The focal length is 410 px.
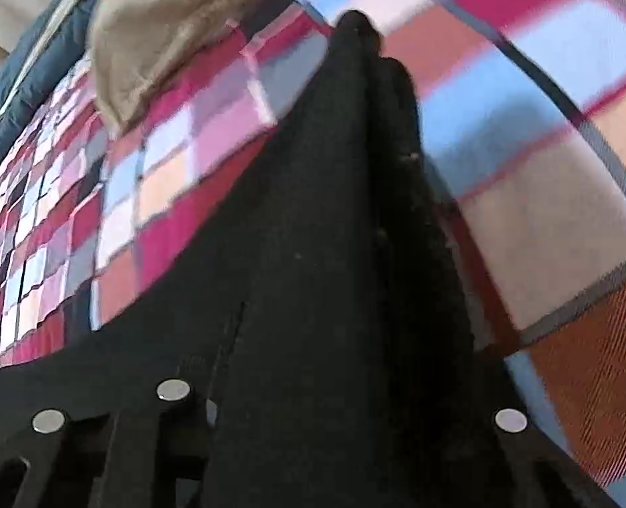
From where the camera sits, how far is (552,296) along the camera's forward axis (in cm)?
12.6

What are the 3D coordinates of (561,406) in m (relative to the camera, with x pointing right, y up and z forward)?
(0.083, -0.053, 0.112)

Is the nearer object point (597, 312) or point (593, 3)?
point (597, 312)

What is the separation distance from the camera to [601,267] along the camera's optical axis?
0.12 metres

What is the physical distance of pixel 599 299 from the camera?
0.12m

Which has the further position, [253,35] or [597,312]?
[253,35]

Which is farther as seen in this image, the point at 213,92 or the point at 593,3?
the point at 213,92

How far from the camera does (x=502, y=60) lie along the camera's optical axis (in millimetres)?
163

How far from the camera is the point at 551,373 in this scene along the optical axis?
0.12m

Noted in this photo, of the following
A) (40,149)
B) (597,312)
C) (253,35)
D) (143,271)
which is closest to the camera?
(597,312)

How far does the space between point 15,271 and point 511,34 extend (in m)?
0.62

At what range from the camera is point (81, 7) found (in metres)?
0.66

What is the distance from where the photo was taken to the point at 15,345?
15.28 inches

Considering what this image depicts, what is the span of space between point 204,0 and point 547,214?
350 mm

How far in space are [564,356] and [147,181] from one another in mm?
317

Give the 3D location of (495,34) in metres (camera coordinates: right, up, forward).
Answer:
(0.095, 0.107, 0.170)

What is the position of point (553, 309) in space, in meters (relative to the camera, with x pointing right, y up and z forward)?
(0.084, -0.021, 0.124)

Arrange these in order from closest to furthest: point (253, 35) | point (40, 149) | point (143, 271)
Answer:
point (143, 271)
point (253, 35)
point (40, 149)

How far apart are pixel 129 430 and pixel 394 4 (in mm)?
259

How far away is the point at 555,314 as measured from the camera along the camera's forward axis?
12.4 centimetres

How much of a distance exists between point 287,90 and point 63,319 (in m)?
0.29

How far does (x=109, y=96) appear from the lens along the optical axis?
37.5cm

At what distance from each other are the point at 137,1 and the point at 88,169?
0.21 metres
